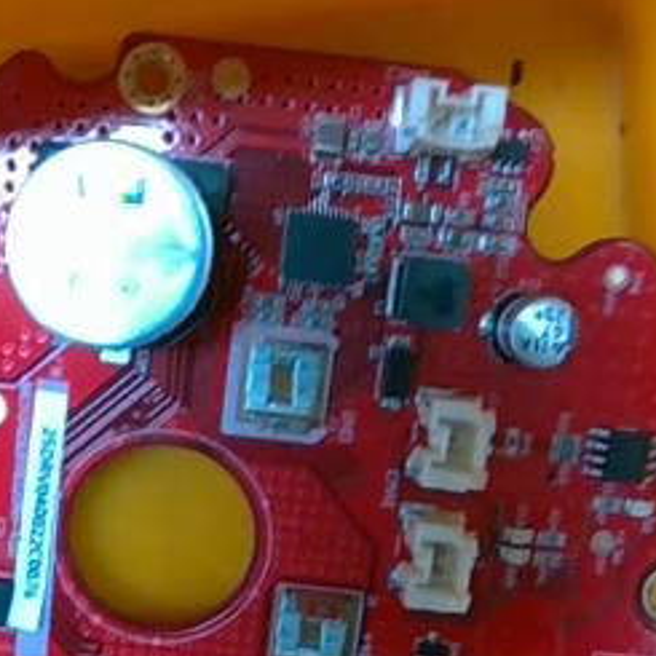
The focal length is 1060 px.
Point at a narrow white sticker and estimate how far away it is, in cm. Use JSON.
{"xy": [44, 499], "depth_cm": 10.1}
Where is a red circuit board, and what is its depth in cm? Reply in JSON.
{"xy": [255, 496], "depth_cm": 10.1}
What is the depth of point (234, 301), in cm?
9.7
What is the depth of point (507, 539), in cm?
10.0
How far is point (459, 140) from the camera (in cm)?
9.1
